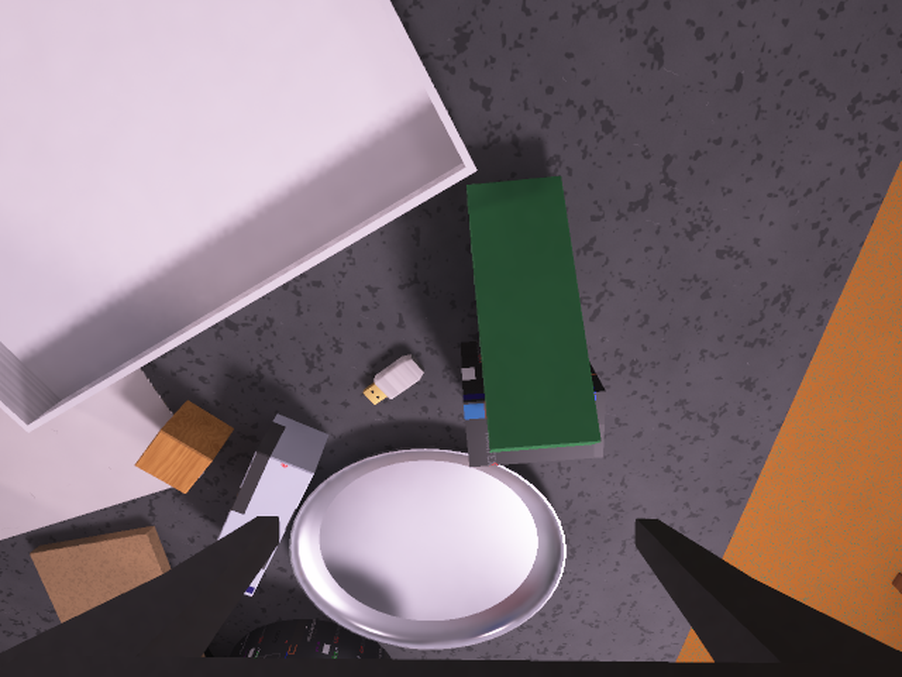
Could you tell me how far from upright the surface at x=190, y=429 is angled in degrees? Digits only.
0
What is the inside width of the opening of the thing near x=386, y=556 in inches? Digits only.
8
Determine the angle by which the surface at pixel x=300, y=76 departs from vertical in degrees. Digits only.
90
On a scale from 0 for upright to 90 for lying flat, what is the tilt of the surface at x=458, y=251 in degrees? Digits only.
90
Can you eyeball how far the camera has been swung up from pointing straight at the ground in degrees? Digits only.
25
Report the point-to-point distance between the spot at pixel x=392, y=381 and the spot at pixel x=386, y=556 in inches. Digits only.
6
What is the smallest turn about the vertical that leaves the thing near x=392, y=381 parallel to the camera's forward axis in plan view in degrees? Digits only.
52
